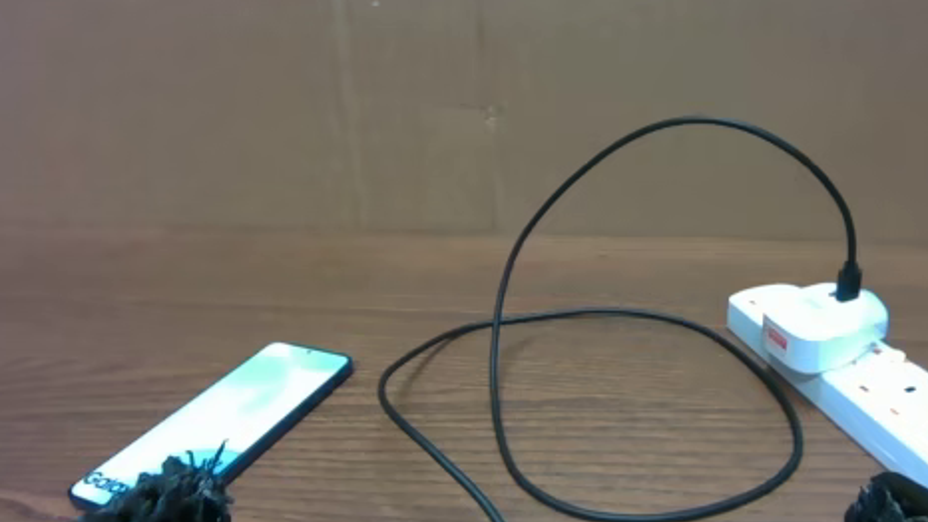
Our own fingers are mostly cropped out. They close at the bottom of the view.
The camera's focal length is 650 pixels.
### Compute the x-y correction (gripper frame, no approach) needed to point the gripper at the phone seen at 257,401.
left: 186 mm / down: 175 mm

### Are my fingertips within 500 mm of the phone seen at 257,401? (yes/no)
yes

